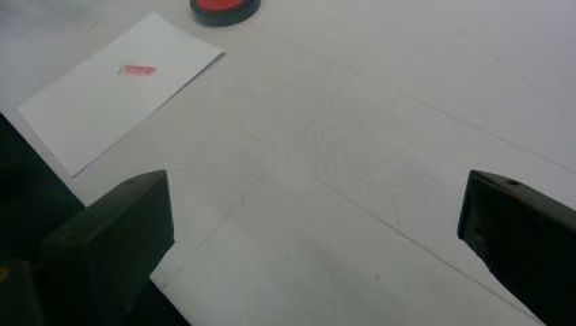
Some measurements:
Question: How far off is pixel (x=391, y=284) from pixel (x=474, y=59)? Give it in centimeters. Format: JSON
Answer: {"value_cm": 18.2}

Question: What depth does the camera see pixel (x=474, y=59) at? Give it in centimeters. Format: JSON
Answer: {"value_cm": 22.3}

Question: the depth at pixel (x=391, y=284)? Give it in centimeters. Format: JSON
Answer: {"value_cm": 15.4}

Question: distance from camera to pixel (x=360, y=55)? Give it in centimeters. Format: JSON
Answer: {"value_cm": 23.9}

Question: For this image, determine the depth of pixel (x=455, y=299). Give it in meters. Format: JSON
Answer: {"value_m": 0.148}

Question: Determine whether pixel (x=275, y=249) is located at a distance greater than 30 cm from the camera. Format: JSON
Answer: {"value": false}

